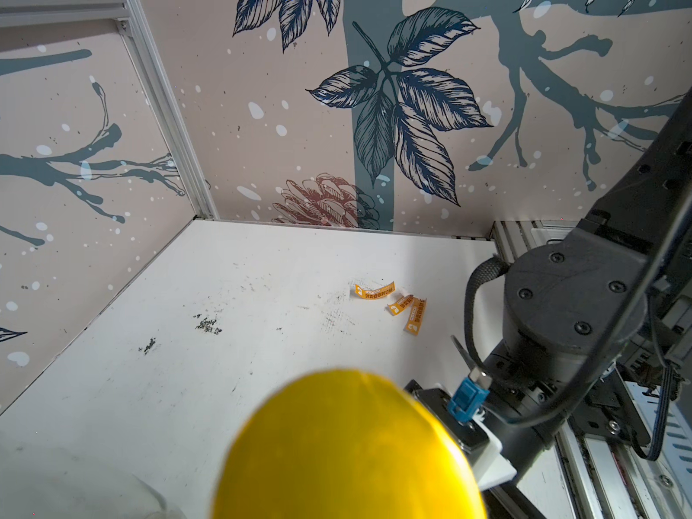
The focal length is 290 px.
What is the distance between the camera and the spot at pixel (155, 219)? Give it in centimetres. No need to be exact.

65 cm

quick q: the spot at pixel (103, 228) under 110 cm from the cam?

yes

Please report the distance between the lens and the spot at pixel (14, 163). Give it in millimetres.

406 mm

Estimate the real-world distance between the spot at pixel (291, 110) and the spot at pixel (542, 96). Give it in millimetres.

437 mm

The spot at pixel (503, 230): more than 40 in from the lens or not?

no

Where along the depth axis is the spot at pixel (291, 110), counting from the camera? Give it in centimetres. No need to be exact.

57 cm

